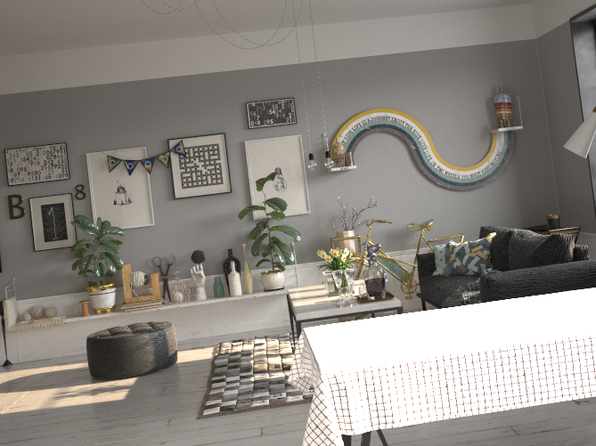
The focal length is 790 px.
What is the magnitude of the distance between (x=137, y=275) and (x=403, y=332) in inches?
208

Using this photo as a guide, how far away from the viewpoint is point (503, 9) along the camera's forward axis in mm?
8061

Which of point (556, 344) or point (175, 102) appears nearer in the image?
point (556, 344)

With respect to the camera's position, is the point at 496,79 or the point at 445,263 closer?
the point at 445,263

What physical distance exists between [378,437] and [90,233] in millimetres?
4111

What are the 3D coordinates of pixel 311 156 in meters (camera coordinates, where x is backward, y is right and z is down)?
(-6.08, 0.10, -0.52)

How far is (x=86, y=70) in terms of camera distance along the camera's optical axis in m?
7.85

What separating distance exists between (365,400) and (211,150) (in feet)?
19.2

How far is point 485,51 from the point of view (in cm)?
806

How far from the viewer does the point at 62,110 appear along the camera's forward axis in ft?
25.8

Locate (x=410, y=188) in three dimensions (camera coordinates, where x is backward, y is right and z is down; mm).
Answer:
(-8066, 1155, -357)

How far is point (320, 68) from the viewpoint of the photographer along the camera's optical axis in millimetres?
7981

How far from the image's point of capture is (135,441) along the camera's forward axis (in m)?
4.69

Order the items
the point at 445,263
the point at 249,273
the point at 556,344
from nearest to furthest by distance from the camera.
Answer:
the point at 556,344 → the point at 445,263 → the point at 249,273

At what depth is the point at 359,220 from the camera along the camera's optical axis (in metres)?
8.05

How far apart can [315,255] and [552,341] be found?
5728mm

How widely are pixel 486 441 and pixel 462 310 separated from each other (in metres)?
1.14

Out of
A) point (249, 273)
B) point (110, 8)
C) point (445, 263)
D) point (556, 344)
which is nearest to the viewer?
point (556, 344)

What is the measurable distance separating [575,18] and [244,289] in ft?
13.5

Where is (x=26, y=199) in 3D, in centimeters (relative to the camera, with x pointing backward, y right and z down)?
(-786, -267, -23)

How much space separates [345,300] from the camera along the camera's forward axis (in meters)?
5.67

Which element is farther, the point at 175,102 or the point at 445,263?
the point at 175,102

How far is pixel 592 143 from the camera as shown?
716 centimetres
